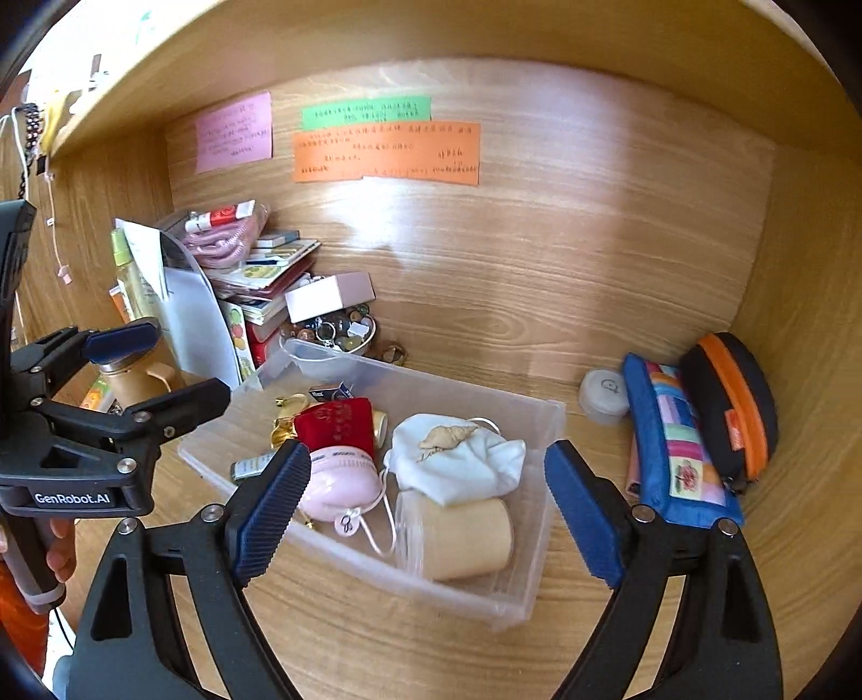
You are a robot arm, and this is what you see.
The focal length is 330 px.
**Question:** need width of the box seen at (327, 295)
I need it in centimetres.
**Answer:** 3.4 centimetres

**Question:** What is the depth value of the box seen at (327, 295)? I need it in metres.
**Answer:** 0.318 metres

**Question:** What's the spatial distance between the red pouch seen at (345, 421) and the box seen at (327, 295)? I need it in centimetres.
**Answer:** 12.9 centimetres

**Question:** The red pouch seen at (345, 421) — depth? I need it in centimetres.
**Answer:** 27.0 centimetres

